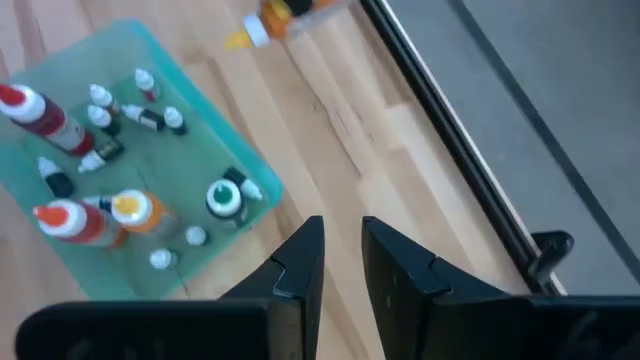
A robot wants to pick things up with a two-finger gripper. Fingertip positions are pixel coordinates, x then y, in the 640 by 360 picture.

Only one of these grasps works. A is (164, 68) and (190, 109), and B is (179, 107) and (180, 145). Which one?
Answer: B

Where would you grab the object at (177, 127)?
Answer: [[165, 104], [191, 148]]

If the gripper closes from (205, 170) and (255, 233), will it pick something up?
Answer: Yes

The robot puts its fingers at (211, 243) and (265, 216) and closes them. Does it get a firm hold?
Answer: No

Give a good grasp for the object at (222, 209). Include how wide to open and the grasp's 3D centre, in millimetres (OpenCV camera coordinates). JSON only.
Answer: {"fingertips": [[199, 218], [253, 192]], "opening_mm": 53, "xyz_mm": [-84, 24, 298]}

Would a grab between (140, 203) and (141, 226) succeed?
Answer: No

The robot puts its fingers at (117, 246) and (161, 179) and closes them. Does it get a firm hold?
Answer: Yes

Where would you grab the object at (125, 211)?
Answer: [[126, 242], [162, 187]]

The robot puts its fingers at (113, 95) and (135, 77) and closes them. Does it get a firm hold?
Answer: No

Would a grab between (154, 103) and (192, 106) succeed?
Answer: No

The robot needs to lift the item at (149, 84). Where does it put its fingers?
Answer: [[132, 88], [167, 93]]

